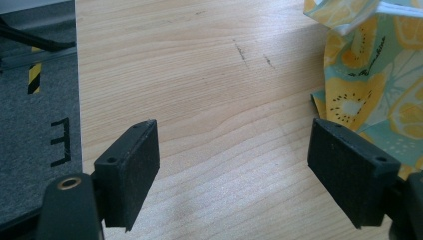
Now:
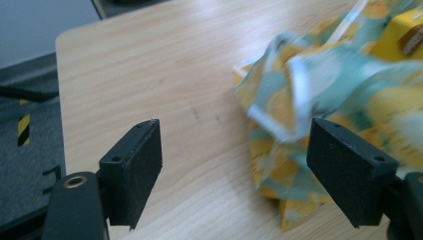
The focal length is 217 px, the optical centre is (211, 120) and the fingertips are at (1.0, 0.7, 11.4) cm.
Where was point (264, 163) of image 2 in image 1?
[352, 108]
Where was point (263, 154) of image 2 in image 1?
[349, 97]
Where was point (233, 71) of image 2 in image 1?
[295, 7]
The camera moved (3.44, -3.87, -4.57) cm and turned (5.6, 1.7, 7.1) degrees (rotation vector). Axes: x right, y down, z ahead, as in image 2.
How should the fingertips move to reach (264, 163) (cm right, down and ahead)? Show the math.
Same point in image 1: (352, 108)
Lens distortion: small
Without the rotation = (352, 108) rotated by (-5.6, -1.7, -7.1) degrees = (341, 113)
Parallax in x = 341 − 264 = 77 px
Pixels from centre = 341 − 211 = 130 px
Depth = (focal length × move right − pixels from centre × move ahead) ÷ parallax = (217 × 3.44 − 130 × (-4.57)) ÷ 77 = (746.48 − (-594.1)) ÷ 77 = 1340.58 ÷ 77 = 17.4 cm
Right of the camera = (x − centre x) × depth ÷ focal length = (264 − 211) × 17.4 ÷ 217 = 4.2 cm
Down from the camera = (y − centre y) × depth ÷ focal length = (163 − 120) × 17.4 ÷ 217 = 3.4 cm
Offset = (right, down, depth) − fingertips = (4.2, 3.4, 17.4) − (1.0, 0.7, 11.4) = (3.2, 2.7, 6.0) cm
Would the fingertips close on that exact spot? no
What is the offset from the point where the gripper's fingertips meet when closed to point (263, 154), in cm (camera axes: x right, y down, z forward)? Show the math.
Same point in image 1: (349, 97)
Lens distortion: small
Without the rotation = (349, 97) rotated by (-5.6, -1.7, -7.1) degrees = (336, 102)
Parallax in x = 336 − 263 = 73 px
Pixels from centre = 336 − 211 = 125 px
Depth = (focal length × move right − pixels from centre × move ahead) ÷ parallax = (217 × 3.44 − 125 × (-4.57)) ÷ 73 = (746.48 − (-571.25)) ÷ 73 = 1317.73 ÷ 73 = 18.1 cm
Right of the camera = (x − centre x) × depth ÷ focal length = (263 − 211) × 18.1 ÷ 217 = 4.3 cm
Down from the camera = (y − centre y) × depth ÷ focal length = (154 − 120) × 18.1 ÷ 217 = 2.8 cm
Offset = (right, down, depth) − fingertips = (4.3, 2.8, 18.1) − (1.0, 0.7, 11.4) = (3.3, 2.1, 6.7) cm
Would the fingertips close on that exact spot? no
